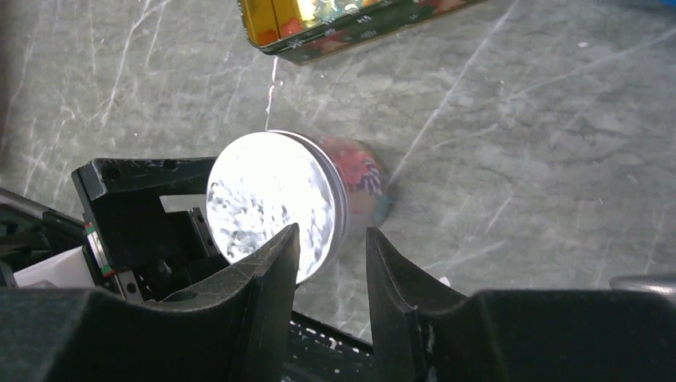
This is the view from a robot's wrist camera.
- Estimate depth: the spot at pixel (528, 68). In cm, please. Roughly is fine. Just the number.
= 22
- camera to the spot at pixel (241, 184) distance pls
In cm, please. Roughly is fine. Just the number.
= 19
- Between the spot at pixel (25, 227) and the spot at pixel (360, 46), what's the distance? In cm, please. Roughly is fine. Just the number.
= 45
- I need to know: is the spot at pixel (25, 227) nearer the camera than the spot at pixel (236, 96) is?
= No.
